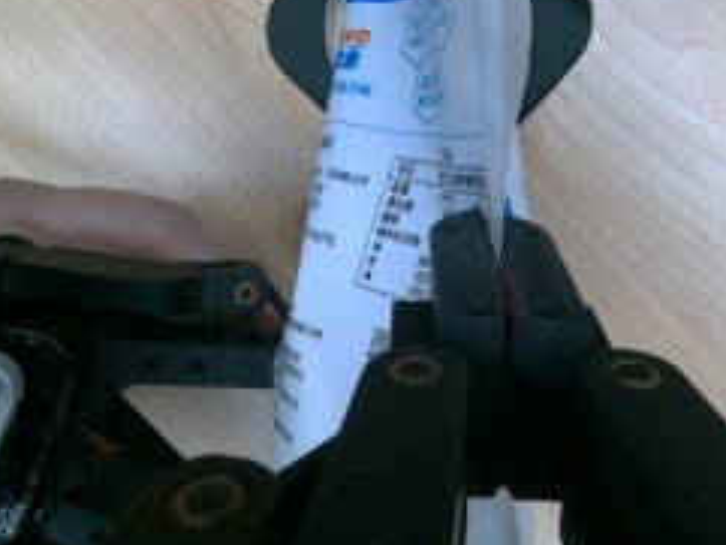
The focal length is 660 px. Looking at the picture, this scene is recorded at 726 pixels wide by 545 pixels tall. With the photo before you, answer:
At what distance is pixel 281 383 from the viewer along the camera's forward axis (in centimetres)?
15.0

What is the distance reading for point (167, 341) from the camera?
0.150 meters

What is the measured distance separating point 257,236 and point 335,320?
0.438ft

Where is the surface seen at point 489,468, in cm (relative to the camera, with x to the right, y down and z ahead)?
(1.6, 2.5, 8.4)

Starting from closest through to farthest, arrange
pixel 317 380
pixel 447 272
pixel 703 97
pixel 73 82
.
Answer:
pixel 447 272, pixel 317 380, pixel 703 97, pixel 73 82

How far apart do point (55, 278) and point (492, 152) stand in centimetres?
9.5

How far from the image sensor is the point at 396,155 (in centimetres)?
12.9

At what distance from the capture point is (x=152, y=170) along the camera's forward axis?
273mm

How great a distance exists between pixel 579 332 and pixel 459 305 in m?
0.015

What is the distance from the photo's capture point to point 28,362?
0.142 metres

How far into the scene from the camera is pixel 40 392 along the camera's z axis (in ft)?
0.470

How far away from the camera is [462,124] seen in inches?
4.51

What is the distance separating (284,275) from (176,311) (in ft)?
0.397

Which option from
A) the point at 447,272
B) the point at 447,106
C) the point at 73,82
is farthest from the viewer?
the point at 73,82

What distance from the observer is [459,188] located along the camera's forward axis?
0.122 metres

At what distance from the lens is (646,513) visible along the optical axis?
0.184 feet

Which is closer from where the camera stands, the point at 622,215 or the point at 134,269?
the point at 134,269

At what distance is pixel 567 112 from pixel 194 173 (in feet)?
0.497

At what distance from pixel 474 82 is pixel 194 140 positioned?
0.613 feet

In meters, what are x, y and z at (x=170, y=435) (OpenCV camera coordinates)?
(-0.078, 0.067, 0.281)

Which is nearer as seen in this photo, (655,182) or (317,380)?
(317,380)

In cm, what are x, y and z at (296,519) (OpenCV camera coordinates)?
(-0.6, 2.3, 6.4)

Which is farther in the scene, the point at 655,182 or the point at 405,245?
the point at 655,182
